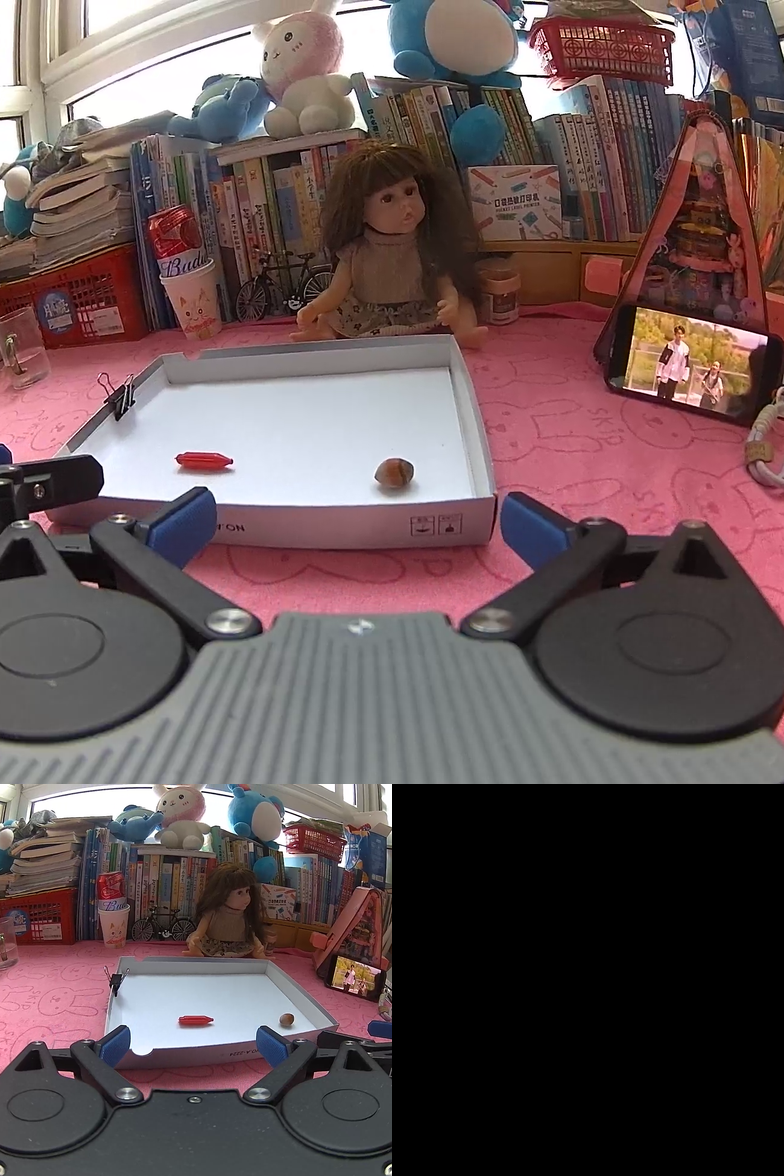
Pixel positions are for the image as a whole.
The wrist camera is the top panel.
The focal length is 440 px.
Operator: Range to the brown nut at column 395, row 471? Round it. Write numbers in words.
Robot: twenty-seven centimetres
Operator: Given 30 centimetres, is the surface at column 210, row 142 nearer the camera than that?
Robot: nope
Operator: Which is further off, the black binder clip at column 119, row 397 or the surface at column 560, row 455?
Robot: the black binder clip at column 119, row 397
